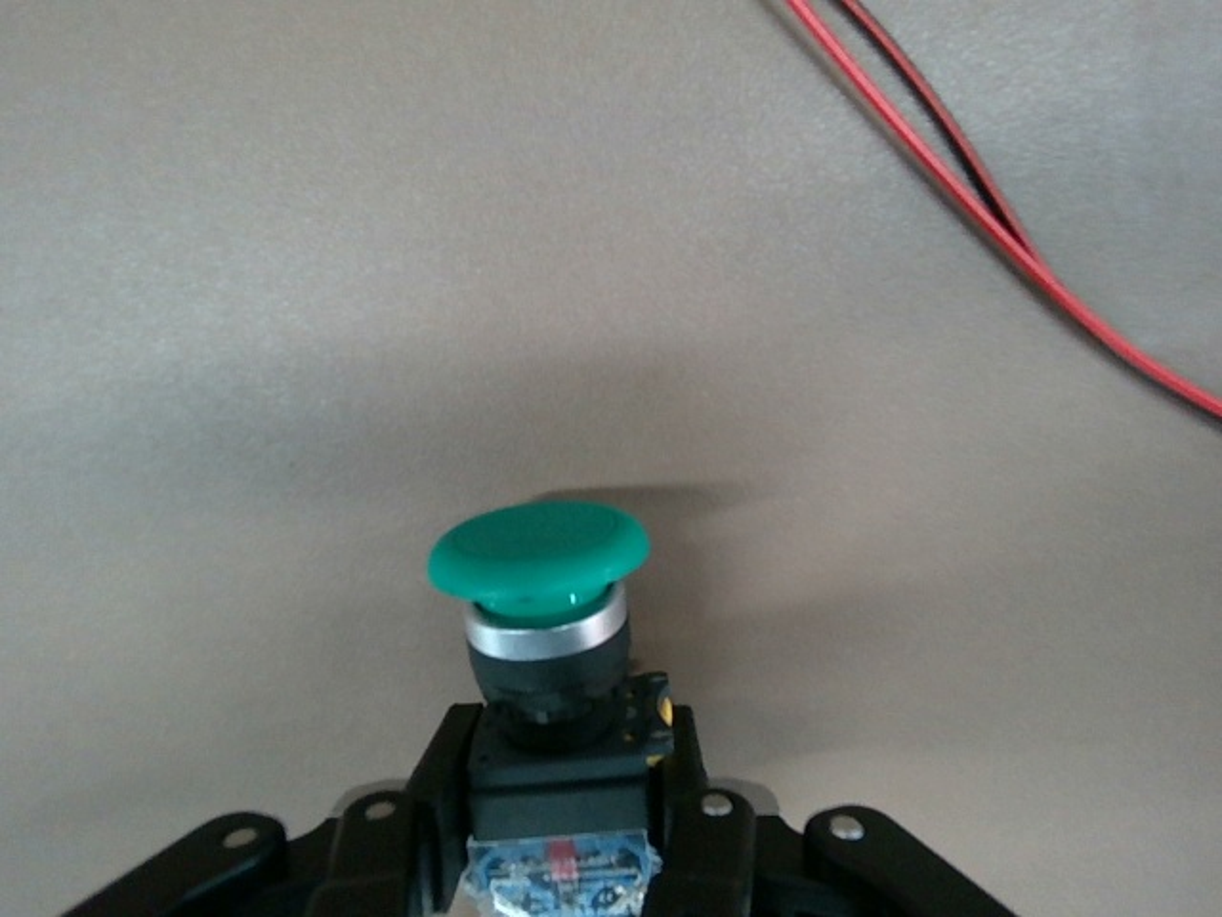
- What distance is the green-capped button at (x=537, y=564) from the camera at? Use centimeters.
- 12.5 centimeters
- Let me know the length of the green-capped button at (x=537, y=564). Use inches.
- 1.5 inches
